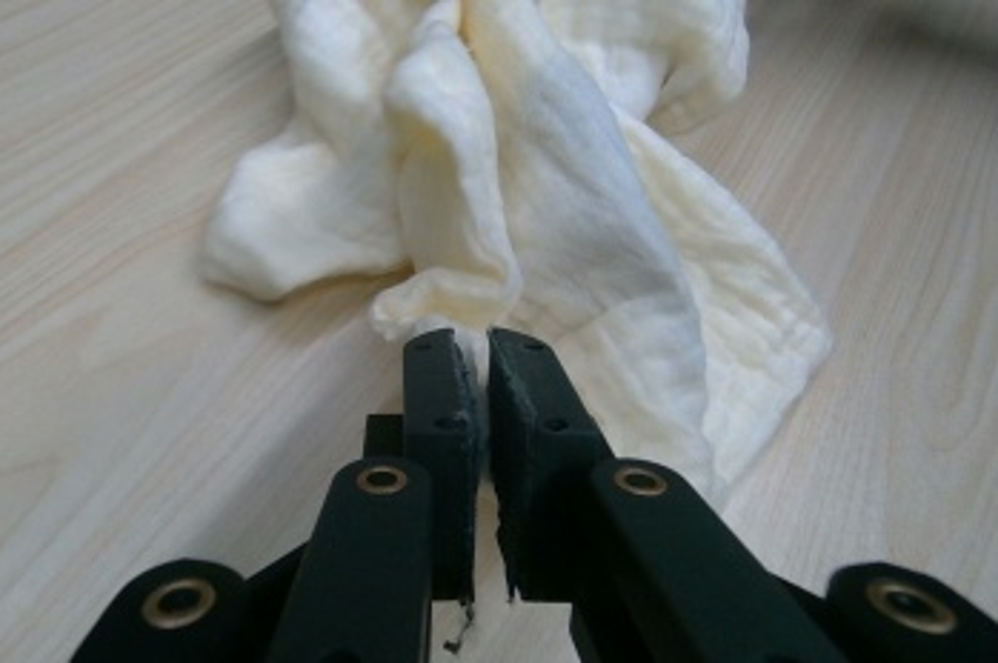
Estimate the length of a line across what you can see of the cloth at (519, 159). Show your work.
Actual size: about 14.7 cm
Endpoints: (289, 58), (799, 283)
Size in the image = sqrt((799 - 289)^2 + (283 - 58)^2) = 557 px
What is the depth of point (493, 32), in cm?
13.9
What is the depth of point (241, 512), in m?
0.134
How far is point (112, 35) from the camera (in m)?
0.201
